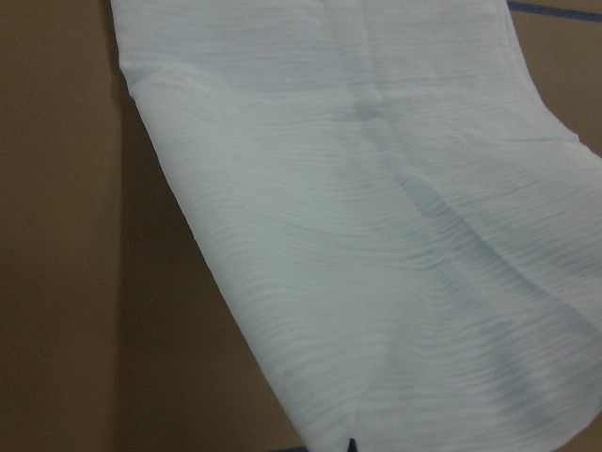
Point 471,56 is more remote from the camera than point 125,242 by 10.2 cm.
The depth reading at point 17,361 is 26.0 cm.
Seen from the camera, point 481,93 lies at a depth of 38.7 cm.
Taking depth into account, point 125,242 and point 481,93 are 31.9 cm apart.
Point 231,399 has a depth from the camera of 28.3 cm.
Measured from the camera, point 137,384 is 27.2 cm away.
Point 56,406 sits 26.0 cm from the camera.
